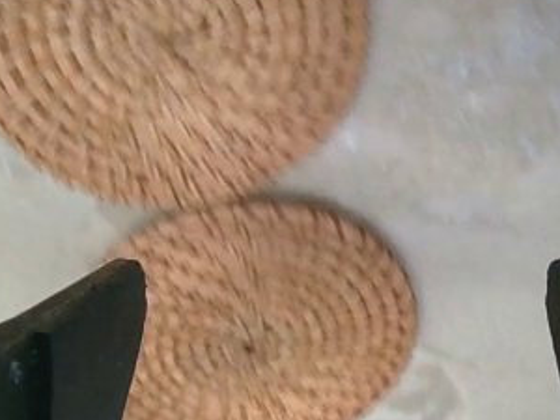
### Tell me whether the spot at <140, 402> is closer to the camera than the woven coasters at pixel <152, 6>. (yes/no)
no

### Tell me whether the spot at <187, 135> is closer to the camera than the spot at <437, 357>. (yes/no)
yes

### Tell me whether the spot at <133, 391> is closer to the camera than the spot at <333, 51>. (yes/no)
no

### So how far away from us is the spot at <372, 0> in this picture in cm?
That's 18.2 cm.

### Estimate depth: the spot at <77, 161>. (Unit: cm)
The camera is 19.7 cm from the spot at <77, 161>.

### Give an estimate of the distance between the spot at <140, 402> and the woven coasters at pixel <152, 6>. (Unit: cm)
13.5 cm or so.

